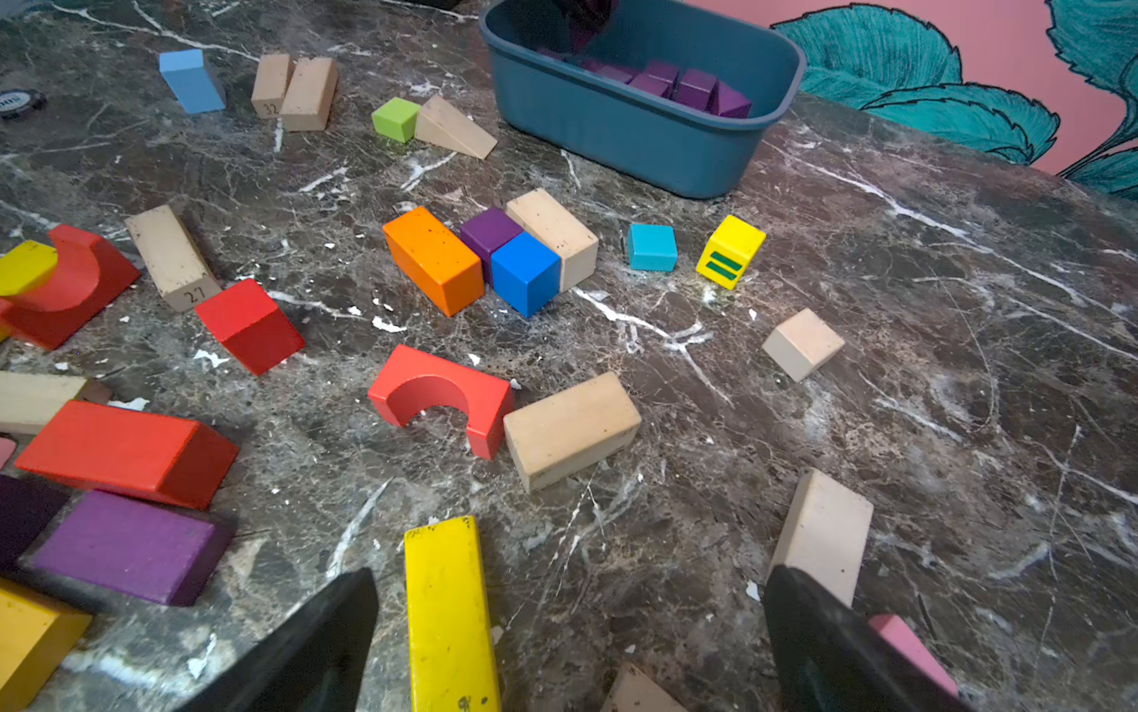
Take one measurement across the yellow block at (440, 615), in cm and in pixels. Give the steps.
Physical size ≈ 3.1 cm
Edges: (408, 617), (489, 613)
Size in the image = √((489 − 408)² + (617 − 613)²) = 81 px
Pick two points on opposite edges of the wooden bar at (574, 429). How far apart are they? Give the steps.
Physical size ≈ 6.2 cm
Edges: (511, 456), (633, 405)
Size in the image = √((633 − 511)² + (456 − 405)²) = 132 px
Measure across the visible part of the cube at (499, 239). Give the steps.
Physical size ≈ 3.3 cm
Edges: (475, 253), (521, 227)
Size in the image = √((521 − 475)² + (253 − 227)²) = 53 px
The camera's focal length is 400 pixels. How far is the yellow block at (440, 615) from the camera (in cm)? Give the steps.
Depth = focal length × physical size ÷ size in the image = 400 × 3.1 ÷ 81 = 15.3 cm
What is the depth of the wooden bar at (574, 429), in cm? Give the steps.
Depth = focal length × physical size ÷ size in the image = 400 × 6.2 ÷ 132 = 18.8 cm
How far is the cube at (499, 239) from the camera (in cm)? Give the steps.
Depth = focal length × physical size ÷ size in the image = 400 × 3.3 ÷ 53 = 24.9 cm
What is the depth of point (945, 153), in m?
0.386
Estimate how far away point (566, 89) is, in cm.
29.4
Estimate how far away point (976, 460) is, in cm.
22.3
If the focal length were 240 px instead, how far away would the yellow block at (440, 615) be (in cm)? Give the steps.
Depth = focal length × physical size ÷ size in the image = 240 × 3.1 ÷ 81 = 9.2 cm
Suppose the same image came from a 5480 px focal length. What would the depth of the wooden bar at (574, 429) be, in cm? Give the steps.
Depth = focal length × physical size ÷ size in the image = 5480 × 6.2 ÷ 132 = 257.4 cm
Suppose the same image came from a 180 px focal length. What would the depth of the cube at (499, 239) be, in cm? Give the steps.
Depth = focal length × physical size ÷ size in the image = 180 × 3.3 ÷ 53 = 11.2 cm
